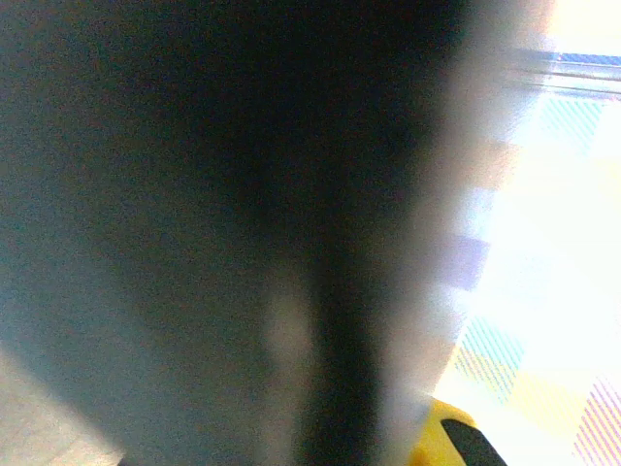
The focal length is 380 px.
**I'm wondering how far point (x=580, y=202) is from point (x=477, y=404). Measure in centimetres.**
About 35.3 centimetres.

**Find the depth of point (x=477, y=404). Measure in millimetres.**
Roughly 584 millimetres from the viewpoint.

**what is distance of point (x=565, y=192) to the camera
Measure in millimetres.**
Somewhere near 600 millimetres.

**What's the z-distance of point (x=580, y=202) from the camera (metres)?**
I'd estimate 0.590 metres.

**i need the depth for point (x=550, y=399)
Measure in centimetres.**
Looks like 55.1 centimetres.

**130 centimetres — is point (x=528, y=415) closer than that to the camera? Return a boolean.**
true

